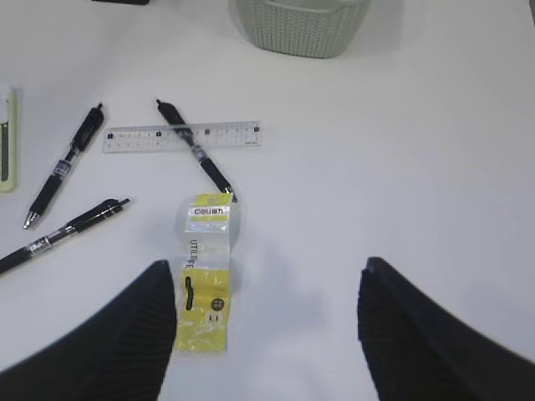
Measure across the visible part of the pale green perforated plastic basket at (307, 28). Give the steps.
Actual size ≈ 12.4 cm
Edge pixels: (245, 29), (358, 29)
Size in the image = 358 - 245 = 113 px
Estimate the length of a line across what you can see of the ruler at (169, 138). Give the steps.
Actual size ≈ 16.0 cm
Edge pixels: (104, 141), (261, 134)
Size in the image = √((261 - 104)² + (141 - 134)²) = 157 px
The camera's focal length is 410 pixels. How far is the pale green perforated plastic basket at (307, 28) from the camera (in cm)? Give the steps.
Depth = focal length × actual size / size in the image = 410 × 12.4 / 113 = 45.0 cm
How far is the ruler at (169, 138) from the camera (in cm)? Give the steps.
Depth = focal length × actual size / size in the image = 410 × 16.0 / 157 = 41.8 cm
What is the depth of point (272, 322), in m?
0.345
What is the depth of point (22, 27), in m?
0.492
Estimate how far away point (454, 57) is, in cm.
48.9
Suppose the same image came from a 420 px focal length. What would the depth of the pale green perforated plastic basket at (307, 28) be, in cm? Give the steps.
Depth = focal length × actual size / size in the image = 420 × 12.4 / 113 = 46.1 cm
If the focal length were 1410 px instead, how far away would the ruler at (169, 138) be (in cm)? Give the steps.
Depth = focal length × actual size / size in the image = 1410 × 16.0 / 157 = 143.7 cm
